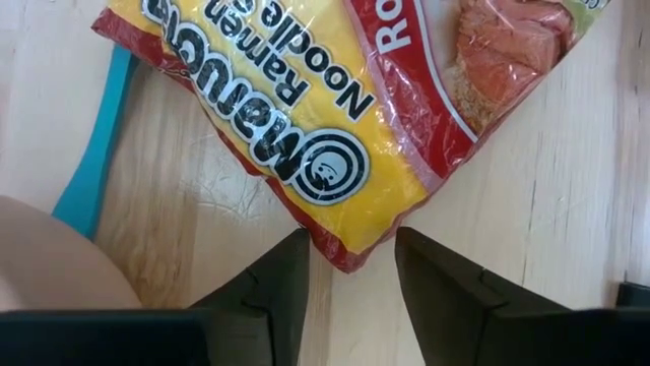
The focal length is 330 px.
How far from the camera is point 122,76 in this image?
0.438 ft

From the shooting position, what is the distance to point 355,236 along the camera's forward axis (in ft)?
0.34

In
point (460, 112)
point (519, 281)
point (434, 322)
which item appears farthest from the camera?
point (519, 281)

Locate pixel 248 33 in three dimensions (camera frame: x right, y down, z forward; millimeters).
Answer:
(-22, -42, 90)

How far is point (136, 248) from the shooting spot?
138mm

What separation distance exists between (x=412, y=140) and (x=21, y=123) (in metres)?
0.17

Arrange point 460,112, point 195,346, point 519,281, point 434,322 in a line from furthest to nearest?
point 519,281 → point 460,112 → point 434,322 → point 195,346

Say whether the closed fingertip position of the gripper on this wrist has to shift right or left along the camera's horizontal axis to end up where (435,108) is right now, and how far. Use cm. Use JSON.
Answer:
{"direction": "right", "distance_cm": 2.2}

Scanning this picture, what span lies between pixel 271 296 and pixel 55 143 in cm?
13.9

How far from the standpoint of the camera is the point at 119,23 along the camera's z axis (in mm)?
111

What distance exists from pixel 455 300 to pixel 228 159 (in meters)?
0.10

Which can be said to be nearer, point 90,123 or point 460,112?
point 460,112

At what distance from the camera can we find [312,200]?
0.325 feet

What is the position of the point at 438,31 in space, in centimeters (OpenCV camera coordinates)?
(3.0, -4.2, 9.0)

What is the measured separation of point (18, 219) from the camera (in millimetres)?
86

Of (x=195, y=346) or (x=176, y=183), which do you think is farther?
(x=176, y=183)

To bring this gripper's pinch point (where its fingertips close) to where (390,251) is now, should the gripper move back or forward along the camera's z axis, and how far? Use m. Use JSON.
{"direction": "forward", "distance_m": 0.024}

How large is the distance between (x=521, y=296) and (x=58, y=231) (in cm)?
11.9

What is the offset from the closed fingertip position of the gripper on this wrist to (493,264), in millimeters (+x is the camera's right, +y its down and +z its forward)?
(57, 13, 23)

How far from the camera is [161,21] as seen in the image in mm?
102

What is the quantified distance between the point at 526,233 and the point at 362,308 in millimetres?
73

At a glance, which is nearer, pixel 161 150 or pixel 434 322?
pixel 434 322

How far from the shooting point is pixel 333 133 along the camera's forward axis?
0.308 ft

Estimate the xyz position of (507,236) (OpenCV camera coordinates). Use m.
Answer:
(0.073, 0.020, 0.132)

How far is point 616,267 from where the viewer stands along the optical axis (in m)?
0.13

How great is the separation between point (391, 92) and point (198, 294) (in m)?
0.11

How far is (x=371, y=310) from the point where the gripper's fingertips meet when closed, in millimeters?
40
